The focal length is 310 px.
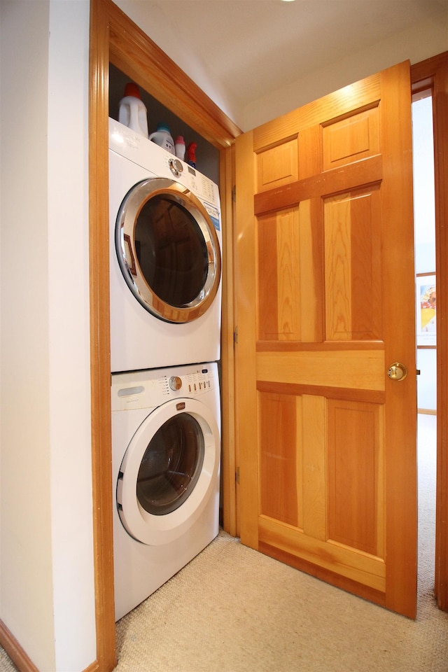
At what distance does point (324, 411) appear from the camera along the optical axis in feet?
4.22

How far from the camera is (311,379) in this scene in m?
1.31

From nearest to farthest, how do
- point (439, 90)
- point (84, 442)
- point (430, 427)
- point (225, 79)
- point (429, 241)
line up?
1. point (84, 442)
2. point (439, 90)
3. point (225, 79)
4. point (430, 427)
5. point (429, 241)

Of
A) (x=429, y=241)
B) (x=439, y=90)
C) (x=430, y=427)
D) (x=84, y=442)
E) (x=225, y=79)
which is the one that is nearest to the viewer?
(x=84, y=442)

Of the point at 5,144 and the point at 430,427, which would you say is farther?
the point at 430,427

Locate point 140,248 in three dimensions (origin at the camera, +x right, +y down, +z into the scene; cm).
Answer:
(-31, -32, 114)

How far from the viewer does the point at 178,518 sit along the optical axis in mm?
1260

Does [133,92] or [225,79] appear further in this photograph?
[225,79]

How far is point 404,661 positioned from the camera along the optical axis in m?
0.95

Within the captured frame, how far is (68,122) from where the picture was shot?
2.89 feet

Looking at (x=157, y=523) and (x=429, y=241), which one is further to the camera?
(x=429, y=241)

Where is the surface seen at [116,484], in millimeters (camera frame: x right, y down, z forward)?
(-357, 492, 1034)

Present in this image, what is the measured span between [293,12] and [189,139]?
32.6 inches

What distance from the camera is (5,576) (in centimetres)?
103

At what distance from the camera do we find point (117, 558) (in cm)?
105

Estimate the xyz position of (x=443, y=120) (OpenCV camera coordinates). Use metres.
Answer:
(0.78, -0.77, 1.11)

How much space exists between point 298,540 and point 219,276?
1218 mm

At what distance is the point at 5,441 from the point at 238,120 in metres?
1.79

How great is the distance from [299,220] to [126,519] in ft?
4.30

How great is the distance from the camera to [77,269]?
2.93 feet

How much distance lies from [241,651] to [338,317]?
3.87 feet

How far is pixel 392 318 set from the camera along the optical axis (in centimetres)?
112

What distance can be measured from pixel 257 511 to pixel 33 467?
1009mm
